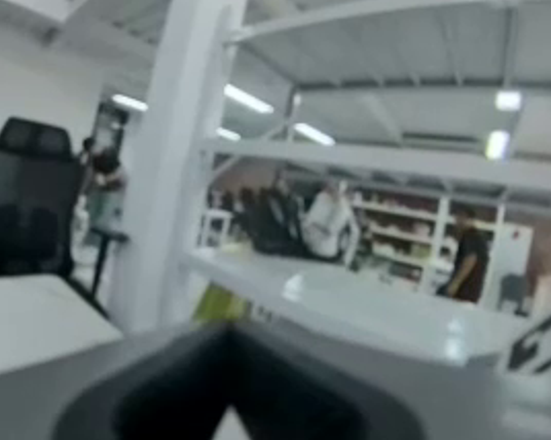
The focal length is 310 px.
Operator: Which is further into the scene, the point at (42, 149) or the point at (408, 206)?
(A) the point at (408, 206)
(B) the point at (42, 149)
Robot: A
Operator: What's the as-the-crow-flies distance from the point at (301, 280) to the point at (128, 313)?
(A) 13 inches
(B) 25 inches
Robot: B
Operator: Looking at this photo, is the point at (301, 280) farther from the camera than the point at (393, 169)?
(A) Yes
(B) No
Robot: A
Operator: Estimate how far from the lens the point at (410, 68) is.
(A) 191 inches
(B) 19 inches
(C) 42 inches
(D) 89 inches
Robot: C
Operator: How far off is the point at (395, 292) from whoever took this picture?
(A) 44 inches
(B) 81 inches
Robot: A
Operator: Determine whether the point at (128, 313) is located at a distance greater than 70 inches from the camera.
(A) No
(B) Yes
Robot: A
Operator: Judging from the image, how far is the point at (395, 292) from the point at (393, 169)?
(A) 49 inches
(B) 6 inches
(C) 11 inches
(D) 24 inches
Robot: D
